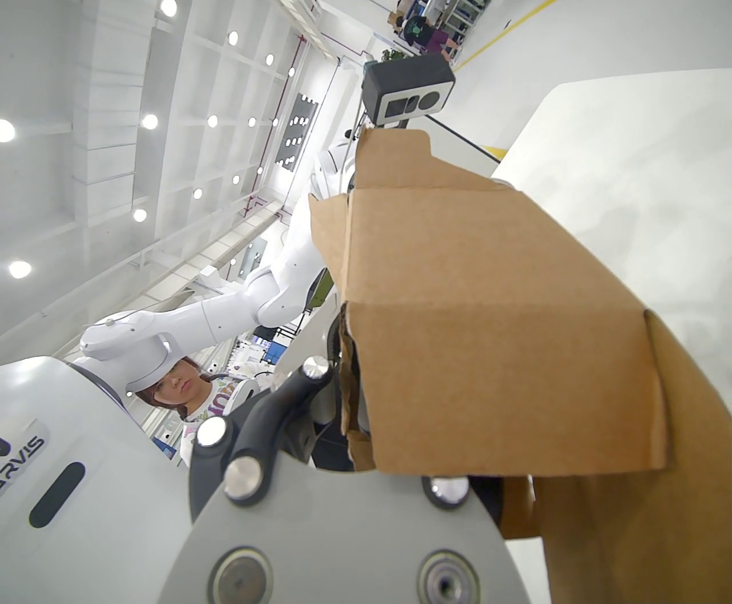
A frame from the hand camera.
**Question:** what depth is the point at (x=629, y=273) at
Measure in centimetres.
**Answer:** around 21 cm

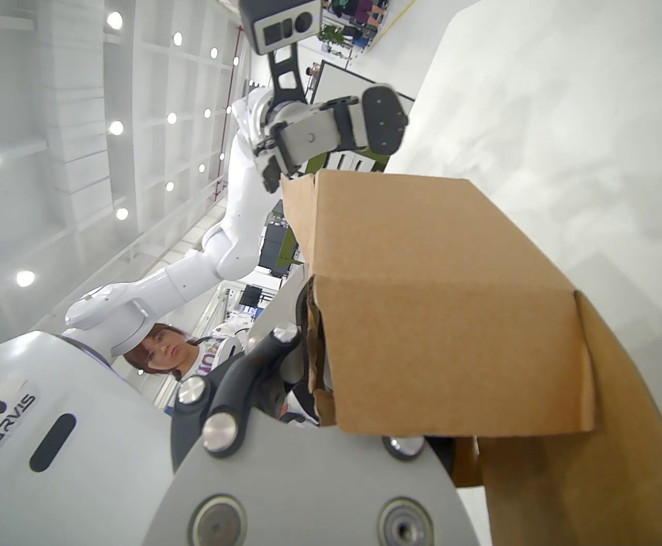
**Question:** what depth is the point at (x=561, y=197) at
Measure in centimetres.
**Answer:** around 17 cm

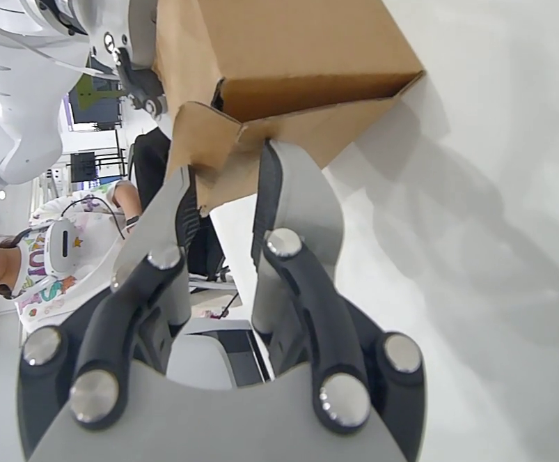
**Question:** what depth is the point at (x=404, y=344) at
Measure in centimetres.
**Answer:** around 8 cm

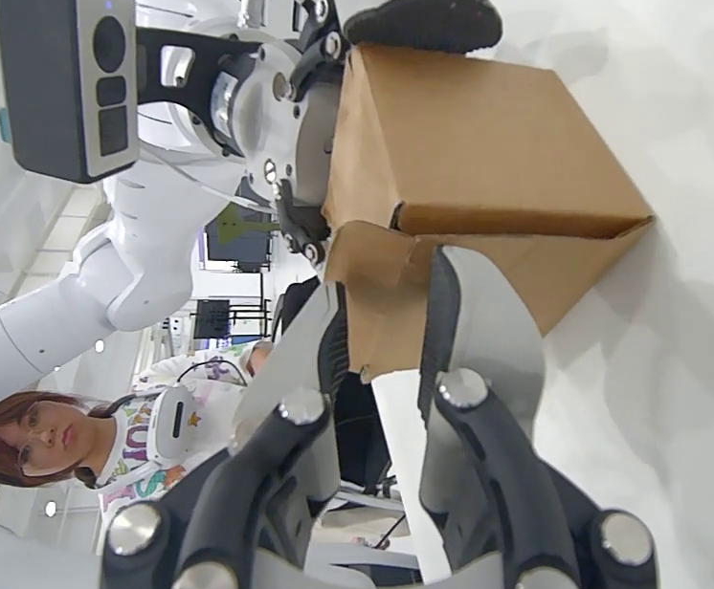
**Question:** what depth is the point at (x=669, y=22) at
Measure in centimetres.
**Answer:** around 12 cm

